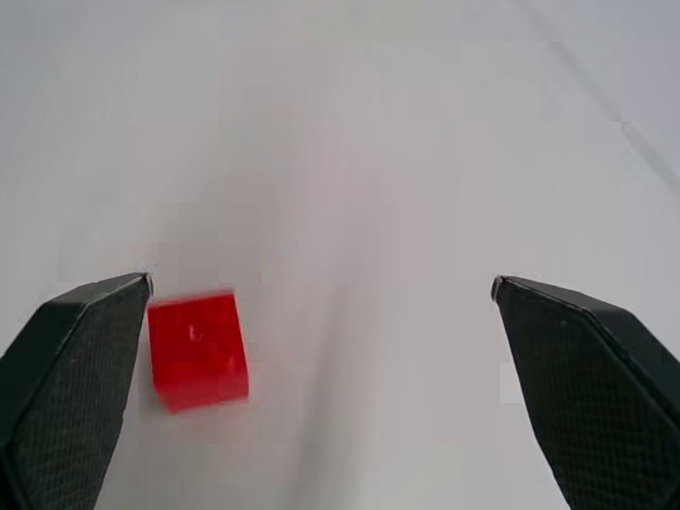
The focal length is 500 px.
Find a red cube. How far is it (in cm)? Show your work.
Position in the image: (196, 349)
Edges: (189, 296), (204, 406)
Span in pixels = √((204 − 189)² + (406 − 296)²) = 111 px
Real span ≈ 3.8 cm
Depth = focal length × real span ÷ span in pixels = 500 × 3.8 ÷ 111 = 17.1 cm
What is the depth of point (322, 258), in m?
0.21
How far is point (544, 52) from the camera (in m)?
0.29
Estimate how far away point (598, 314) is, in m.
0.07
